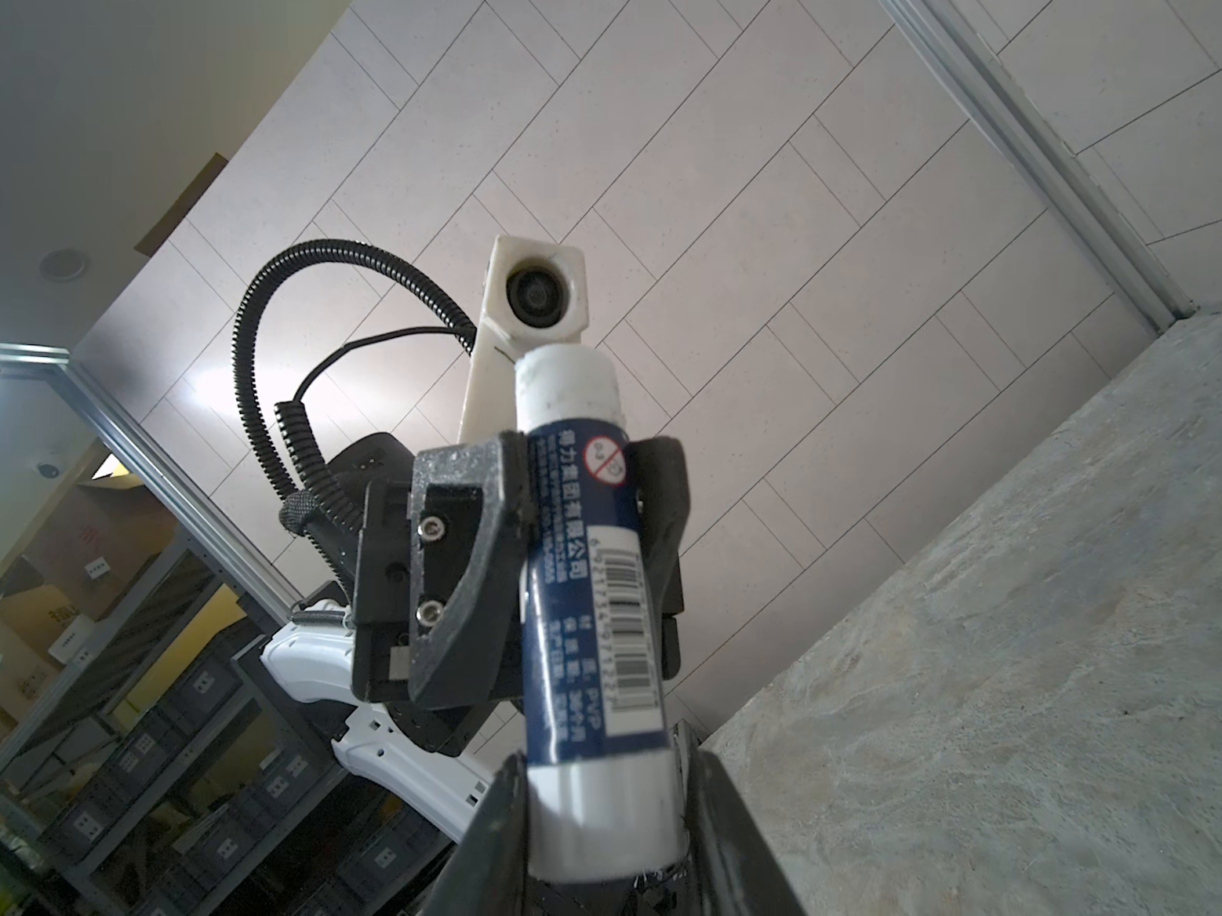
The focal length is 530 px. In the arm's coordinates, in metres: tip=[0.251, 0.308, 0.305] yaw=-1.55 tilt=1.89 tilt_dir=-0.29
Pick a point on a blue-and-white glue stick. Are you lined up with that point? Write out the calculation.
Blue-and-white glue stick: pixel (590, 611)
Going straight down, the gripper lands at: (604, 785)
Offset right in the image ≈ 0.018 m (measured parallel to the ground, though from here the point appears left of the landing spot)
Offset up in the image ≈ -0.003 m
Image right, in the arm's axes = (cos(yaw), sin(yaw)) = (cos(-1.55), sin(-1.55)) = (0.021, -1.000)
Image up, in the arm's axes = (-sin(yaw), cos(yaw)) = (1.000, 0.021)
Move = offset right × image right + offset up × image up = 0.018 × (0.021, -1.000) + (-0.003) × (1.000, 0.021) = (-0.003, -0.018) m
New position = tip + move = (0.251, 0.308) + (-0.003, -0.018) = (0.248, 0.290) m
Length of the move = √((-0.003)² + (-0.018)²) = 0.018 m
Lined up (within 0.02 m)? 0.018 < 0.02, so yes
